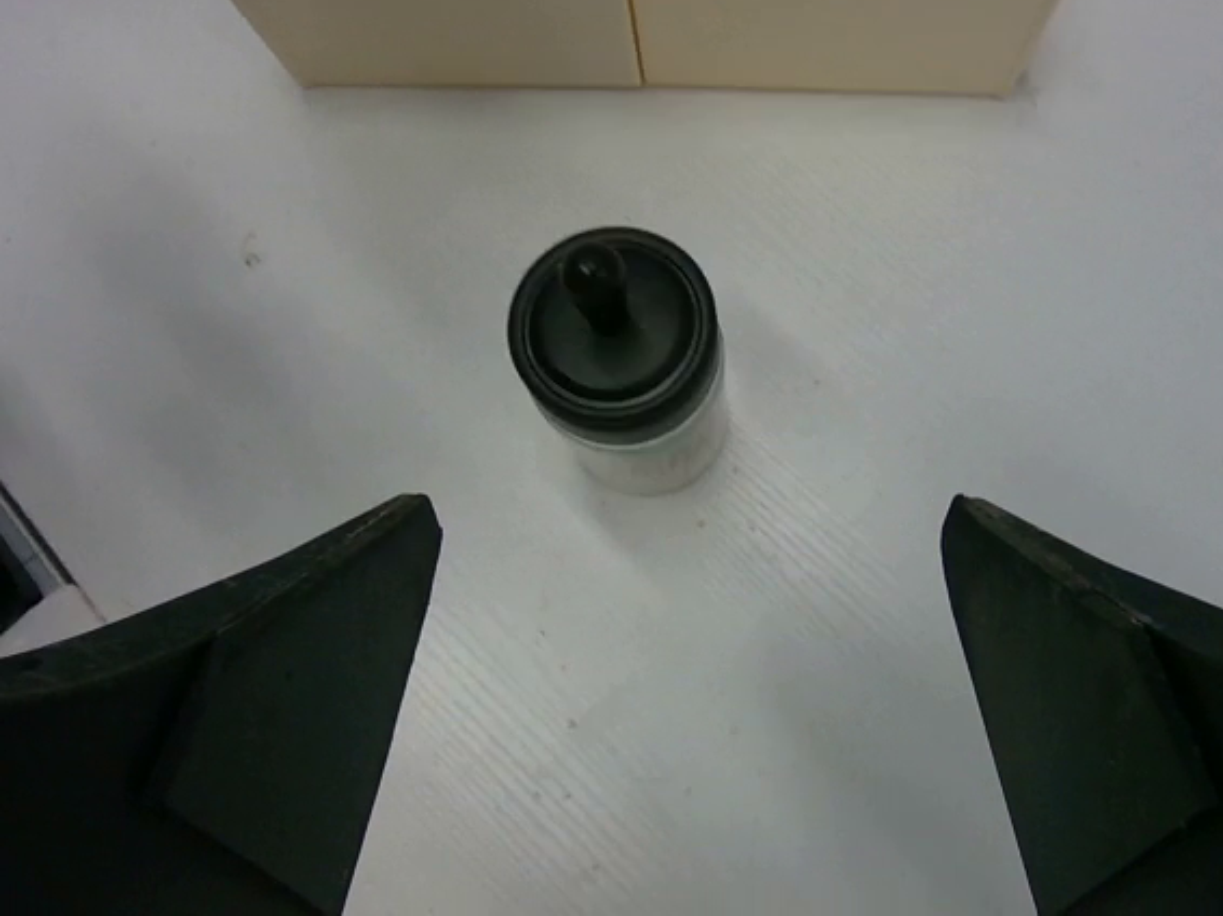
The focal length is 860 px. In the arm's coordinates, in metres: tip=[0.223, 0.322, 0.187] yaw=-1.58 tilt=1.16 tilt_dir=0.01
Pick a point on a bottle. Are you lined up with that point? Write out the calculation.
Bottle: pixel (616, 348)
Going straight down, the gripper lands at: (714, 596)
Gap right in the image ≈ -0.024 m
Gap up in the image ≈ 0.059 m
Image right, in the arm's axes = (cos(yaw), sin(yaw)) = (cos(-1.58), sin(-1.58)) = (-0.009, -1.000)
Image up, in the arm's axes = (-sin(yaw), cos(yaw)) = (1.000, -0.009)
Move = gap right * image right + gap up * image up = -0.024 * (-0.009, -1.000) + 0.059 * (1.000, -0.009) = (0.059, 0.023) m
Goal = tip + move = (0.223, 0.322) + (0.059, 0.023) = (0.282, 0.345) m
Length of the move = sqrt(0.059^2 + 0.023^2) = 0.063 m
Lined up (within 0.02 m)? 0.063 >= 0.02, so no
